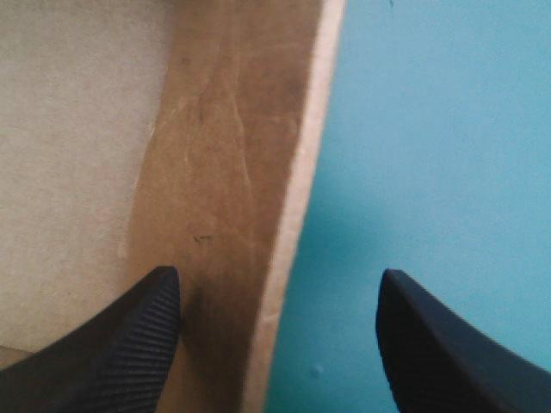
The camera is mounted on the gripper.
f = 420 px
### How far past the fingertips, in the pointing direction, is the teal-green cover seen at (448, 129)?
~8.2 cm

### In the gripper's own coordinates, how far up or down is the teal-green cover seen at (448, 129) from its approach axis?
up 3.0 cm

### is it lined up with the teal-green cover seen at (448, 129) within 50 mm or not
no

